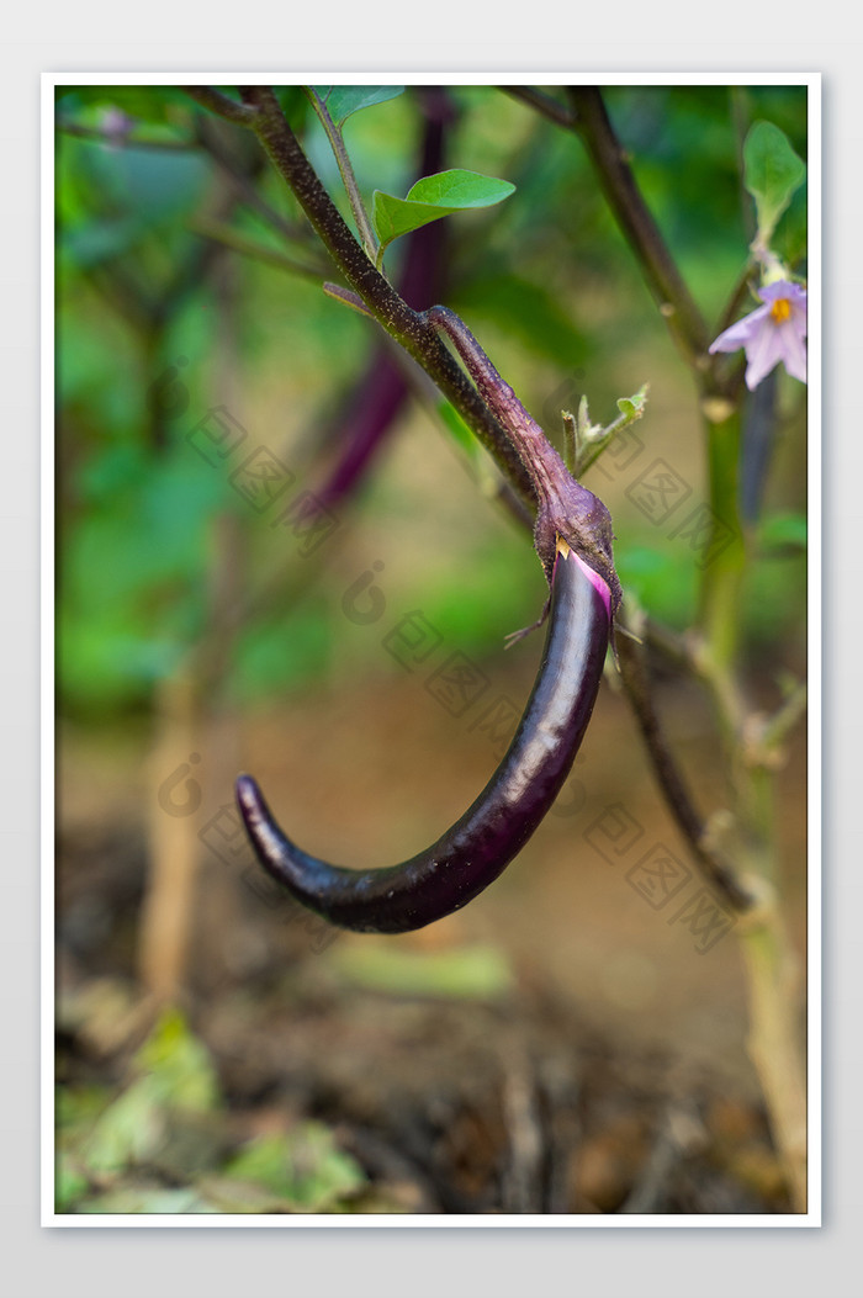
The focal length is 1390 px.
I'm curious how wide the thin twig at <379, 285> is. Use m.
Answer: 0.009 m
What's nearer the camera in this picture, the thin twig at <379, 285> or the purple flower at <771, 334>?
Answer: The thin twig
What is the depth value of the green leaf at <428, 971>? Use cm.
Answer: 75.5 cm
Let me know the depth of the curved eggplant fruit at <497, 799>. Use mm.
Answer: 350 mm
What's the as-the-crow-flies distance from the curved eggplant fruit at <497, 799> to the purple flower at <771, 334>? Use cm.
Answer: 20.3 cm
